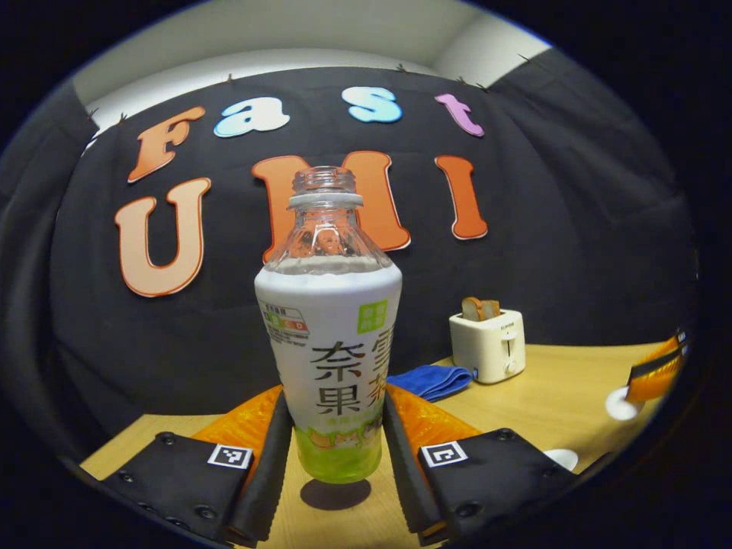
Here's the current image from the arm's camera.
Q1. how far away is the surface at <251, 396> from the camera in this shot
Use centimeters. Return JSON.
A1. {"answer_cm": 46.7}

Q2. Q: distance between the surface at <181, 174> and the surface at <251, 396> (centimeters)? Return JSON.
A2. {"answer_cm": 66.7}

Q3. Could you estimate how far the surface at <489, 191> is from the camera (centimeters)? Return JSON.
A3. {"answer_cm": 68.7}

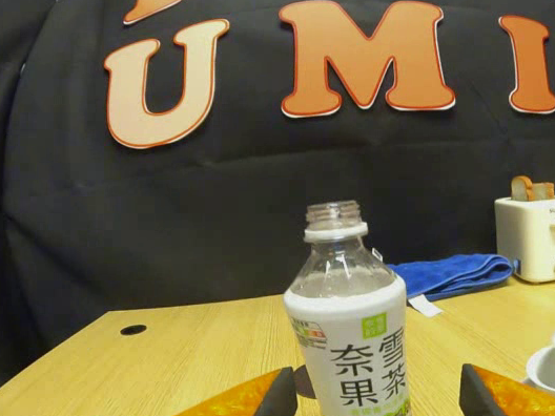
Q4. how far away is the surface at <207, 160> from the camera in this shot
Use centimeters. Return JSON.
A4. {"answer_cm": 65.7}

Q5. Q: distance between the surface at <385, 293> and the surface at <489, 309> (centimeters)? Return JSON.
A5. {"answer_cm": 38.6}

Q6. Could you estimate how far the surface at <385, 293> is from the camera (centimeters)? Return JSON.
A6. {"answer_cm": 13.4}

